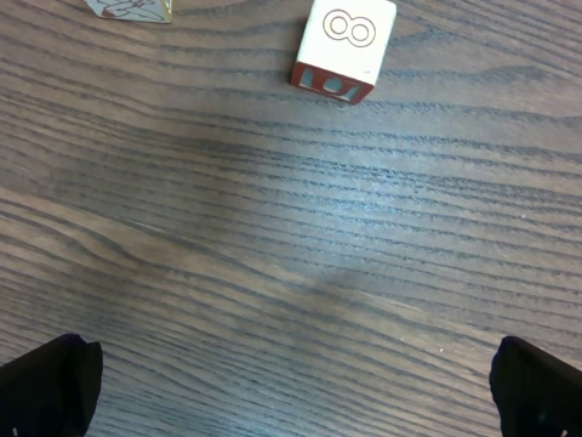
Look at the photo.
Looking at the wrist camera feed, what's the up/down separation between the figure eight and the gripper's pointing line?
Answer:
up by 6.6 centimeters
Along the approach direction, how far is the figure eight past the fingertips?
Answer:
8.1 centimeters
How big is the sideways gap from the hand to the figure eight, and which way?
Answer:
right by 2.3 centimeters
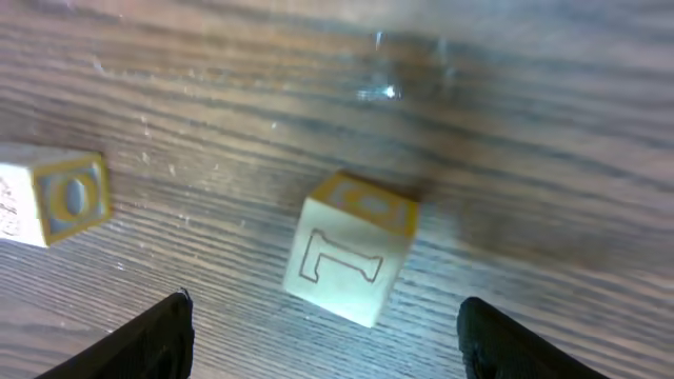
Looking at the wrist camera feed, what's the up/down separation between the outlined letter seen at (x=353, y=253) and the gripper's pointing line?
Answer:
up by 1.8 centimeters
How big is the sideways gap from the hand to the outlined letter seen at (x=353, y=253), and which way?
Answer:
right by 0.5 centimeters
